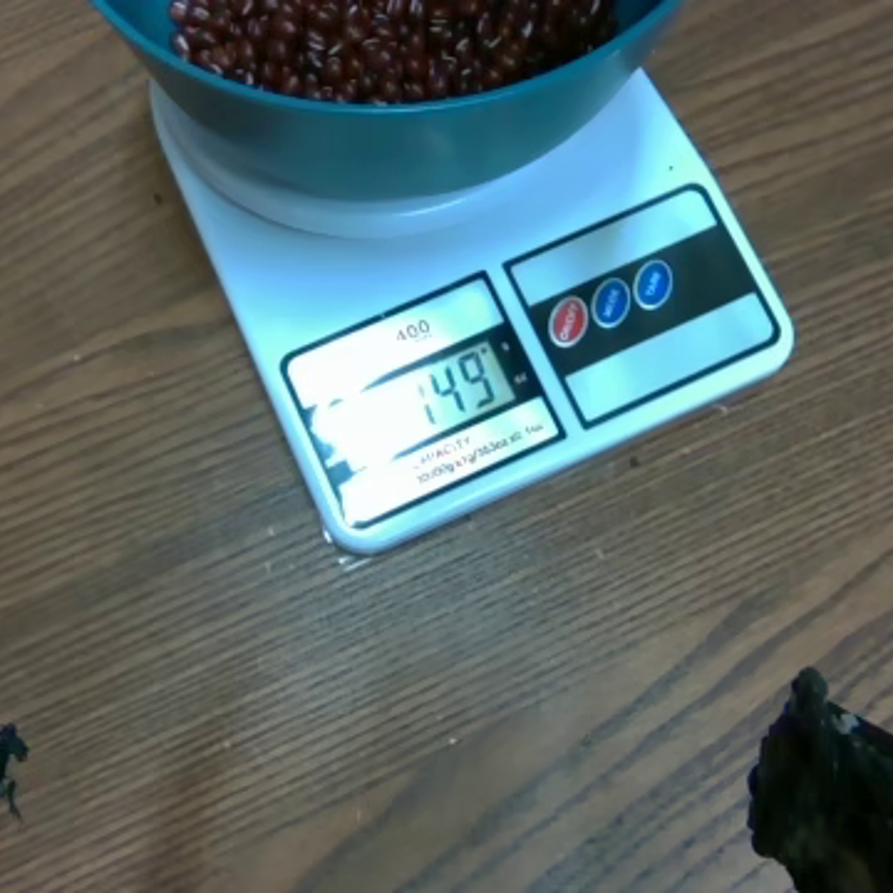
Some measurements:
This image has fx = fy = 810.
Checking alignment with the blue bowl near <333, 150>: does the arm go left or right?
left
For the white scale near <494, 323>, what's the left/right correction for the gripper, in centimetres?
right: 3.0 cm
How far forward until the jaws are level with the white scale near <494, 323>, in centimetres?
~16.0 cm
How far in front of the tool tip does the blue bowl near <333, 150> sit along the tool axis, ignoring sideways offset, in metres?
~0.122 m
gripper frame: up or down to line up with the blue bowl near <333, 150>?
up
